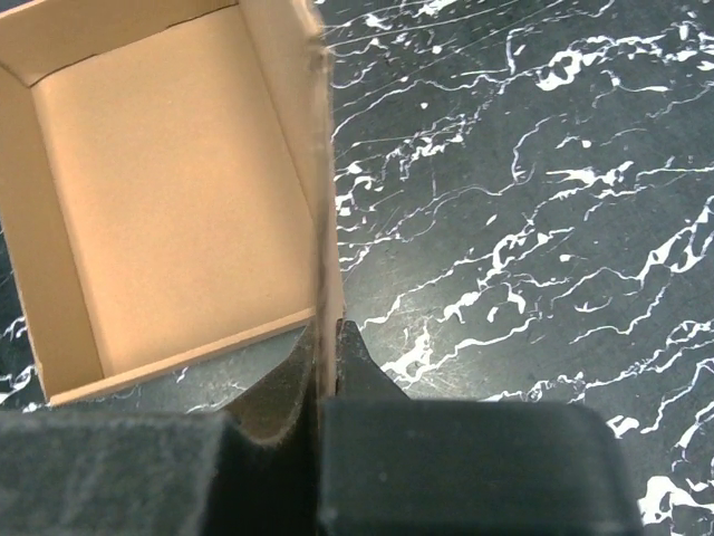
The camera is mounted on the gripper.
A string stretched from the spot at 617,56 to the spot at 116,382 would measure 43.1 centimetres.
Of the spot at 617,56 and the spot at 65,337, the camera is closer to the spot at 65,337.
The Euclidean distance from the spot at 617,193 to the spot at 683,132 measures 7.3 centimetres.
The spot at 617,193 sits 35.7 centimetres from the camera.
